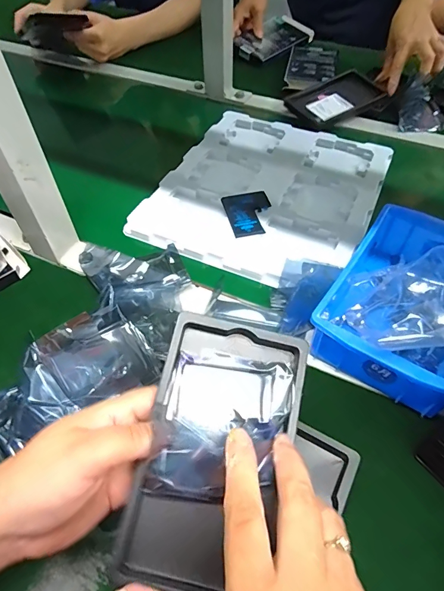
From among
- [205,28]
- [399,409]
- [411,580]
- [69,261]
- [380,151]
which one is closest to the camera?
[411,580]

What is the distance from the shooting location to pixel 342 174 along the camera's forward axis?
1.858 ft

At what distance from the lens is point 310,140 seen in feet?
2.013

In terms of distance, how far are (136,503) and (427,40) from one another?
30.89 inches

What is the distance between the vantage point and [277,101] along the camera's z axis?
2.266 ft

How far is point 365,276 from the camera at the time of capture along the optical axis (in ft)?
1.386

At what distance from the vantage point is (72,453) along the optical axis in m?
0.202

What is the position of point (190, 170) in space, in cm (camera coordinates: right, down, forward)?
(-4.5, -18.1, 56.2)

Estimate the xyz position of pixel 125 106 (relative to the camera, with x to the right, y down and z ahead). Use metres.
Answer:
(-0.242, -0.477, 0.972)

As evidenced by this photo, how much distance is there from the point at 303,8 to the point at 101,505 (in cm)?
121.0

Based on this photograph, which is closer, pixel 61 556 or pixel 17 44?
pixel 61 556

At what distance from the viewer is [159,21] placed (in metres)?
0.833

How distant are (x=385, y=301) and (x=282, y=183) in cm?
23.1

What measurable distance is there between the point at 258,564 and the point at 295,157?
536 millimetres

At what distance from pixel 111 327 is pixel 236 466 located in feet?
0.664

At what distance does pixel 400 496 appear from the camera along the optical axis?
31.4 centimetres

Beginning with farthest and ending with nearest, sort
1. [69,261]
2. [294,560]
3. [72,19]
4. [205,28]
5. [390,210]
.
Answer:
[72,19] > [205,28] > [69,261] > [390,210] > [294,560]

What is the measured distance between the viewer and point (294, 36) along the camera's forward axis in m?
0.872

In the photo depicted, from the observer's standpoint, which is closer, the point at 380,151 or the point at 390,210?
the point at 390,210

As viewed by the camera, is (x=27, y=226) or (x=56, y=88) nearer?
(x=27, y=226)

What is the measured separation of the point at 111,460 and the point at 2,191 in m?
0.379

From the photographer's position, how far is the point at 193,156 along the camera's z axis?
1.898 feet

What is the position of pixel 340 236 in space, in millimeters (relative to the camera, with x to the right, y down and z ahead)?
(147, -72, 478)
